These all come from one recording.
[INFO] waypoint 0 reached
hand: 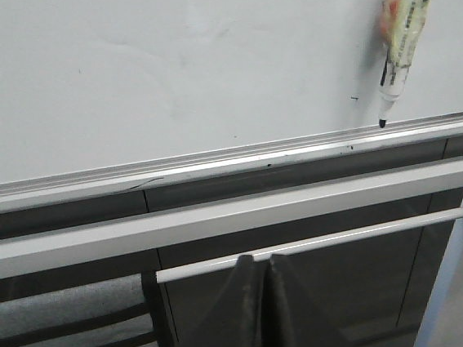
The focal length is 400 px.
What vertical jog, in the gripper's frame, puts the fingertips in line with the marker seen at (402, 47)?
Up by 0.055 m
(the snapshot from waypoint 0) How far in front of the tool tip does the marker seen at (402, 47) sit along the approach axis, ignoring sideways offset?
0.150 m
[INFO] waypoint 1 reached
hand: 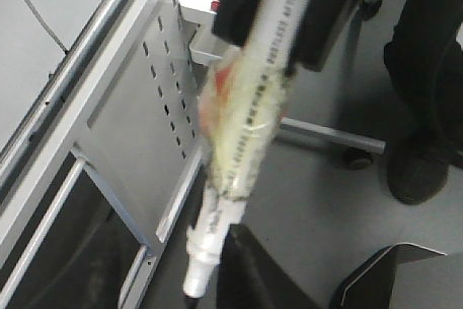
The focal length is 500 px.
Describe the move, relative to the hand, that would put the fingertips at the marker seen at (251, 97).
Right by 0.014 m; up by 0.045 m; back by 0.017 m
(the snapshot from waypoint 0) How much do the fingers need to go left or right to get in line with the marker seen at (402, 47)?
Right by 0.085 m
